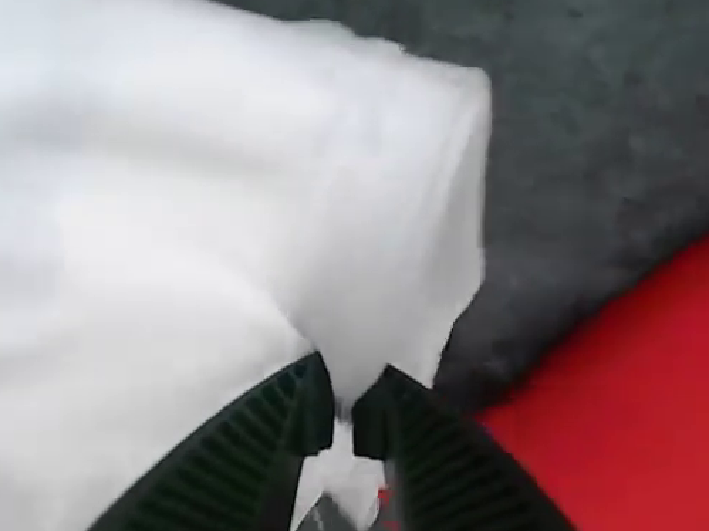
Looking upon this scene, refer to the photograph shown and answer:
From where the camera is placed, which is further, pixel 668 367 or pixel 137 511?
pixel 668 367

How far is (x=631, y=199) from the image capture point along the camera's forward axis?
0.519 ft

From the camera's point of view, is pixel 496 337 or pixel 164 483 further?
pixel 496 337

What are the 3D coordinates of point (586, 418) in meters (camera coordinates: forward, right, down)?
(0.156, 0.056, 0.037)

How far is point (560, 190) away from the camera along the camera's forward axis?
0.16 metres

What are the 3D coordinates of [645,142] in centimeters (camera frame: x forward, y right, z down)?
(15.4, 7.0, -3.0)

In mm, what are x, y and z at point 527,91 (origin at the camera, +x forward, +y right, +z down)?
(150, 40, -41)

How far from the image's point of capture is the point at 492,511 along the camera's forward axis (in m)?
0.09

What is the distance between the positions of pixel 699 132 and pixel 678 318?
0.04 metres

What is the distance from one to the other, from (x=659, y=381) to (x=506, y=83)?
0.08 m

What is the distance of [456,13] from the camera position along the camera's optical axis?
144mm

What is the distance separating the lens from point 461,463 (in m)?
0.10

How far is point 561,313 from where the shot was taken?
16.7 cm

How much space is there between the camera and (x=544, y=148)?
15.4 centimetres

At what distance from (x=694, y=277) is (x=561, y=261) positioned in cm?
3.1

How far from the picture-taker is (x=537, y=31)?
14.6cm

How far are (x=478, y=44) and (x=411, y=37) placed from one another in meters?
0.01

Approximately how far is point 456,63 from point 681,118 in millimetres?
56

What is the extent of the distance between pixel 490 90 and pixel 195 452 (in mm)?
102

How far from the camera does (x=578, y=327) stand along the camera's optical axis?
0.17 meters
